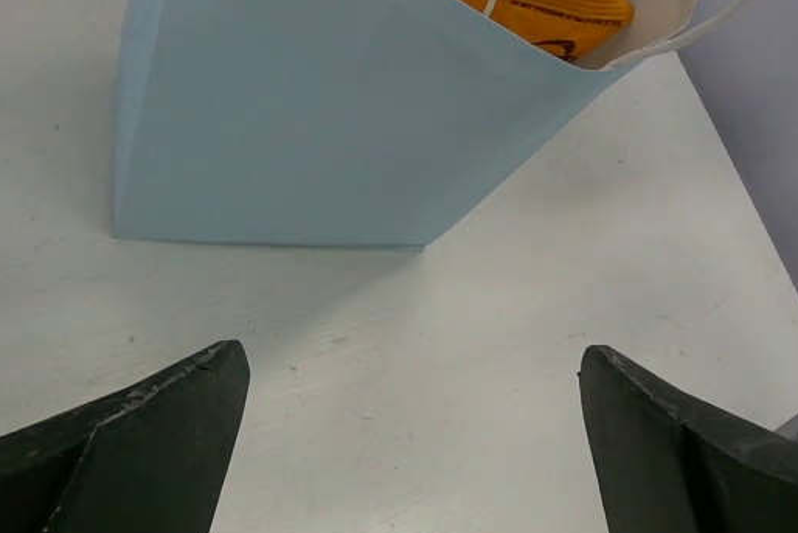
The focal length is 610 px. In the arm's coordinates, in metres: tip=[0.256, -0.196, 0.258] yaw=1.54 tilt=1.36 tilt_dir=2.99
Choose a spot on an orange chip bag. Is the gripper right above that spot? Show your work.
Orange chip bag: pixel (545, 6)
Spot straight below the gripper: (211, 478)
Offset right in the image ≈ 0.052 m
Offset up in the image ≈ 0.148 m
Image right, in the arm's axes = (cos(yaw), sin(yaw)) = (cos(1.54), sin(1.54)) = (0.031, 1.000)
Image up, in the arm's axes = (-sin(yaw), cos(yaw)) = (-1.000, 0.031)
Move = offset right × image right + offset up × image up = 0.052 × (0.031, 1.000) + 0.148 × (-1.000, 0.031) = (-0.146, 0.057) m
Target = tip + move = (0.256, -0.196) + (-0.146, 0.057) = (0.110, -0.139) m
Distance to move = √((-0.146)² + 0.057²) = 0.157 m
Lined up (within 0.02 m)? 0.157 ≥ 0.02, so no
